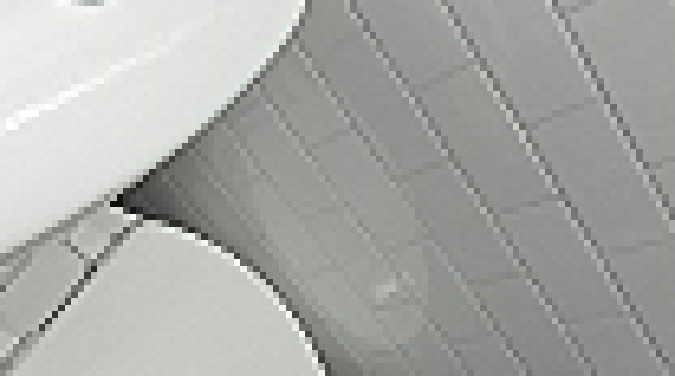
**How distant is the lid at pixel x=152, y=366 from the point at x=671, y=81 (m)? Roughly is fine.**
Best guess: 0.58 meters.

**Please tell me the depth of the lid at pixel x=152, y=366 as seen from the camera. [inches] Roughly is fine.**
26 inches, roughly.

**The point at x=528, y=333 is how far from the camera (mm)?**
About 657 millimeters.

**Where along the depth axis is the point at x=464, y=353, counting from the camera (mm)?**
728 millimeters or so.

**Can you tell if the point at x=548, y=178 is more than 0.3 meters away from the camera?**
Yep

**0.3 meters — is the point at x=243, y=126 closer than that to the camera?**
Nope

